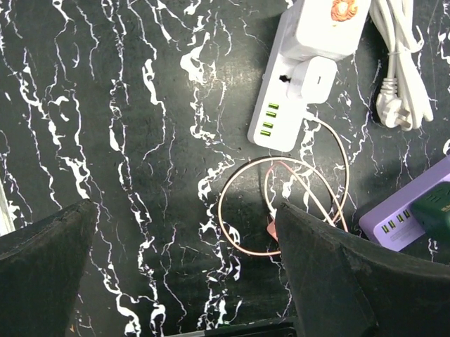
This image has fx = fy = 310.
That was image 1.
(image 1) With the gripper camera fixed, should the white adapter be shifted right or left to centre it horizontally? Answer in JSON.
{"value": "left"}
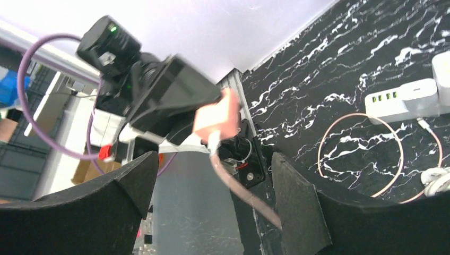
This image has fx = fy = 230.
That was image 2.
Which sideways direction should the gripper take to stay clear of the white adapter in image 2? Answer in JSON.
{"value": "left"}
